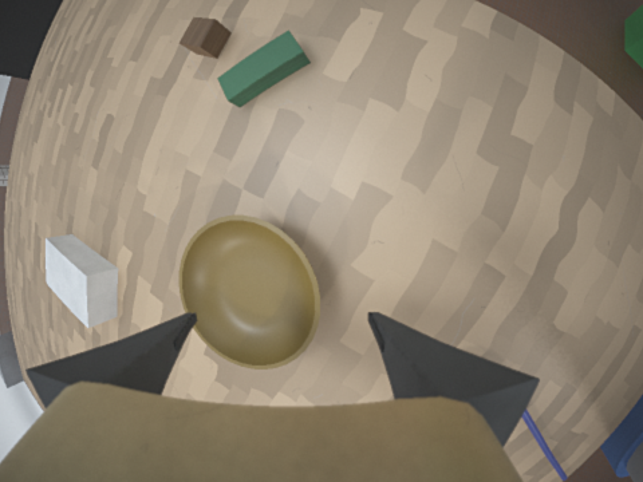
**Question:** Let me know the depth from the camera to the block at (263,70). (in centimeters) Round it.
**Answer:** 15 centimeters.

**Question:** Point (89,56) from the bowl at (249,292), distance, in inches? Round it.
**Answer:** 14 inches.

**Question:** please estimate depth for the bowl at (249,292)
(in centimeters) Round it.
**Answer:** 18 centimeters.

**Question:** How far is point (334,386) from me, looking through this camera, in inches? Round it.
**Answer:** 7 inches.

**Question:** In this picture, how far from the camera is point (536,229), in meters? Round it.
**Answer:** 0.14 meters.

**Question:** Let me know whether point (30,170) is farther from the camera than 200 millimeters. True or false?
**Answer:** True.

